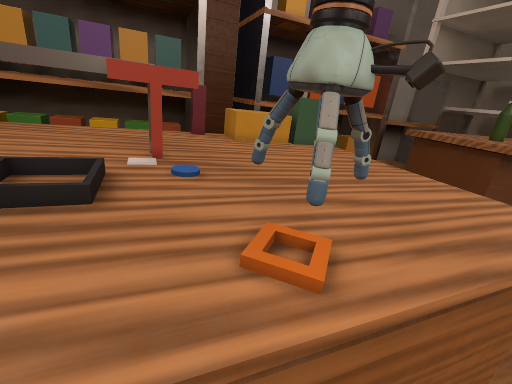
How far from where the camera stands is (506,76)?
297.1cm

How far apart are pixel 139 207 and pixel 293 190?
0.337m

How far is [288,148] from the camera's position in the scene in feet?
3.709

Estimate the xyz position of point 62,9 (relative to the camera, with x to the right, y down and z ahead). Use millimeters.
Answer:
(-1083, -1021, 1418)

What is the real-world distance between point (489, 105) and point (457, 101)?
2.003ft

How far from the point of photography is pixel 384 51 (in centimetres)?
190.4

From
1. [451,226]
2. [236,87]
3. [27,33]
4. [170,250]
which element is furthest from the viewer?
[236,87]

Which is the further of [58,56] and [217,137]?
[217,137]

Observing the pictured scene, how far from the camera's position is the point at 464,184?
1.618 meters

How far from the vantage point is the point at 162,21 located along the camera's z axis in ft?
5.274

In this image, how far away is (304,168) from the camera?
81.8 centimetres

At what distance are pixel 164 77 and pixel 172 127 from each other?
0.872 meters

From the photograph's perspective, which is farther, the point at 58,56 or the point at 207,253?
the point at 58,56

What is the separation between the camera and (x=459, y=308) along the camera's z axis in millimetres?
316

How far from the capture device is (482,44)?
323.0cm

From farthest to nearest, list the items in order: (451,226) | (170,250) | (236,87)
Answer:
(236,87) → (451,226) → (170,250)

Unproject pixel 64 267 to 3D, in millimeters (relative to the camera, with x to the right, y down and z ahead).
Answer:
(-210, 83, 277)

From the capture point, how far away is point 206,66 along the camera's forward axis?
12.300 feet

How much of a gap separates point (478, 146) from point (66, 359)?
2.002 m

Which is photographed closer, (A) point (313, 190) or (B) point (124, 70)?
(A) point (313, 190)

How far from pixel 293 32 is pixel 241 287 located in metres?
1.846

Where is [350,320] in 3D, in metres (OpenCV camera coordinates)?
(0.094, 0.128, 0.253)

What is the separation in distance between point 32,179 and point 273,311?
0.530 meters
